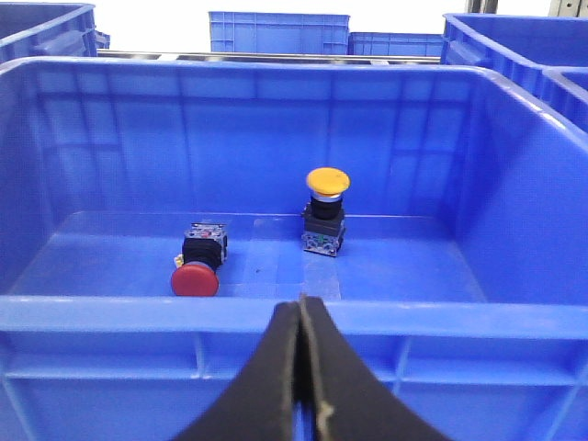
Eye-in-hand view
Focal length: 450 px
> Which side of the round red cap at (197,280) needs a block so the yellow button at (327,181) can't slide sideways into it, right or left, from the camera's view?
right
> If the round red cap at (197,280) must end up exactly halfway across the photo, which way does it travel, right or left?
right
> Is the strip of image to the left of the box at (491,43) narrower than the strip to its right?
no
